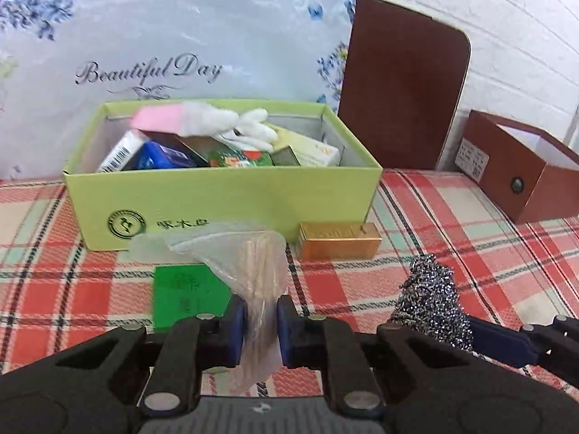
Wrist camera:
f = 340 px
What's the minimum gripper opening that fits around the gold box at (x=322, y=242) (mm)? ~36 mm.
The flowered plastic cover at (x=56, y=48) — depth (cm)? ~30 cm.
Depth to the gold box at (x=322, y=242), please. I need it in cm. ~31 cm.
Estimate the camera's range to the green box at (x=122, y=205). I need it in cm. ~27 cm.
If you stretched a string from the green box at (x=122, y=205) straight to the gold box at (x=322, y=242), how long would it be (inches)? ~7 in.
